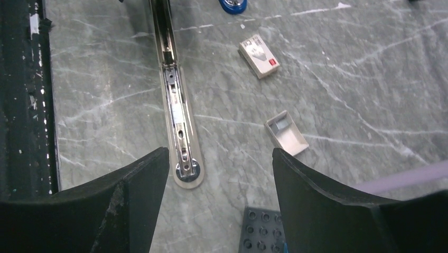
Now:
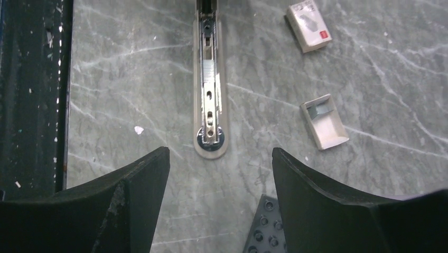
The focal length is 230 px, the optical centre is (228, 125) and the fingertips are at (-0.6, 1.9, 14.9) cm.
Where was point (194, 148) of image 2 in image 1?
[175, 181]
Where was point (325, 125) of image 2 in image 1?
[288, 137]
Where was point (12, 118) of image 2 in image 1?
[5, 180]
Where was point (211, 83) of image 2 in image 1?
[181, 123]
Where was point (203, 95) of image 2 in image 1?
[175, 134]
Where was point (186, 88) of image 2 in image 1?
[163, 125]
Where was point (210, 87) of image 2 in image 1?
[180, 126]
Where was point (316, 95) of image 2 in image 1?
[275, 112]
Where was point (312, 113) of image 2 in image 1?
[274, 129]
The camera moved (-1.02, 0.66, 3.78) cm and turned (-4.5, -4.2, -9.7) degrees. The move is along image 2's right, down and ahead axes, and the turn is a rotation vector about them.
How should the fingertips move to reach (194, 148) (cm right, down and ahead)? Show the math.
Match in image 1: (175, 181)
Lens distortion: small
With the camera's turn undone = (175, 181) rotated by (4.5, 4.2, 9.7) degrees = (186, 154)
Shift in x = 186 - 194 = -8 px, too small to triangulate
Estimated depth ≈ 24.3 cm
Right of the camera = (x - centre x) * depth / focal length = (194 - 228) * 24.3 / 230 = -3.6 cm
Down from the camera = (y - centre y) * depth / focal length = (148 - 125) * 24.3 / 230 = 2.4 cm
From the fingertips = (right, down, depth) - fingertips = (-3.6, 2.4, 24.3) - (-0.6, 1.9, 14.9) = (-3.0, 0.5, 9.4) cm
Would closing now pinch that exact spot? no
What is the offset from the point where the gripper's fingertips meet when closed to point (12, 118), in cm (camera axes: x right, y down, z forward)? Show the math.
Match in image 1: (5, 180)
Lens distortion: small
With the camera's turn undone = (5, 180) rotated by (4.5, 4.2, 9.7) degrees = (33, 124)
Shift in x = 33 - 12 = 21 px
Pixels from centre = 33 - 228 = -195 px
Depth = (focal length * move right - pixels from centre * move ahead) / shift = (230 * (-1.02) - (-195) * 3.78) / 21 = (-234.6 - (-737.1)) / 21 = 502.5 / 21 = 23.9 cm
Right of the camera ≈ -22.7 cm
Down from the camera ≈ -0.7 cm
From the fingertips = (right, down, depth) - fingertips = (-22.7, -0.7, 23.9) - (-0.6, 1.9, 14.9) = (-22.1, -2.6, 9.0) cm
Would closing now pinch that exact spot? no
